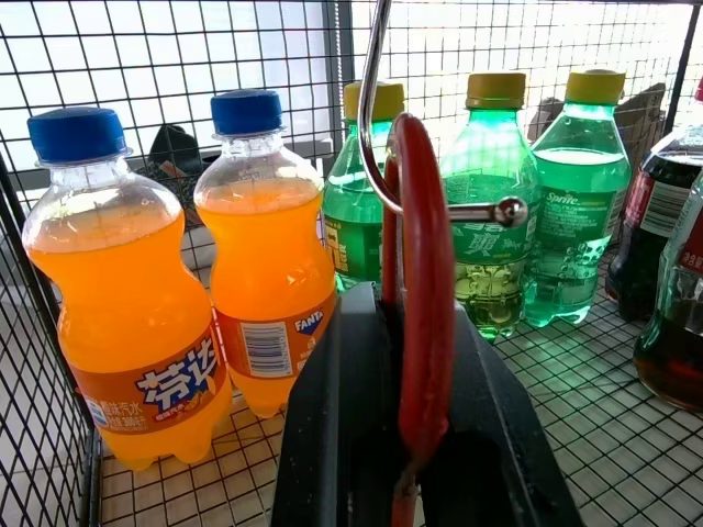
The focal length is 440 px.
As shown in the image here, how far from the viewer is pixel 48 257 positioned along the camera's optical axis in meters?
0.159

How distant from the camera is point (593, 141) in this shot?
0.890 feet

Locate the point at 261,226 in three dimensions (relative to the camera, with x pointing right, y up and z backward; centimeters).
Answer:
(-3.9, 1.7, -19.2)

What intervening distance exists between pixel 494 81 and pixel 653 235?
0.523 ft

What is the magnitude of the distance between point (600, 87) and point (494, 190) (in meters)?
0.096

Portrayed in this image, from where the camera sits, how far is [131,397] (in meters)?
0.185

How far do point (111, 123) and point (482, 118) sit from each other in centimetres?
19.6

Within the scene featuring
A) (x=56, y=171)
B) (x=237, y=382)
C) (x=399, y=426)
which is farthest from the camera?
(x=237, y=382)

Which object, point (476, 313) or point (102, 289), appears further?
point (476, 313)

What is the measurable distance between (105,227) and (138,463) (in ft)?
0.397

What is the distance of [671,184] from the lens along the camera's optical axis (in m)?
0.283

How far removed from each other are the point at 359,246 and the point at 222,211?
94 mm

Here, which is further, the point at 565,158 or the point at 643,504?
the point at 565,158

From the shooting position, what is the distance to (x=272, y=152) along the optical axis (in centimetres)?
20.6

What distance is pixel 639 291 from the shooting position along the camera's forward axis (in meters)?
0.314

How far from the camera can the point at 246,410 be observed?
0.254 metres

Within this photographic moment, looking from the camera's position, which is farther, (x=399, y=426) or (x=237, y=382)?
(x=237, y=382)

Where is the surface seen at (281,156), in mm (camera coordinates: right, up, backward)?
(-33, 52, -208)

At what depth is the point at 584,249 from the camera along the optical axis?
0.939ft

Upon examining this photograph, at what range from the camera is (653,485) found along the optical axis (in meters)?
0.204

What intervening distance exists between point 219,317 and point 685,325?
9.95 inches

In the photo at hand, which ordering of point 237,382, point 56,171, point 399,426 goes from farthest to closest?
1. point 237,382
2. point 56,171
3. point 399,426

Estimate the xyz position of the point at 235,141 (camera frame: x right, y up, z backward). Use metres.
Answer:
(-0.052, 0.056, -0.196)
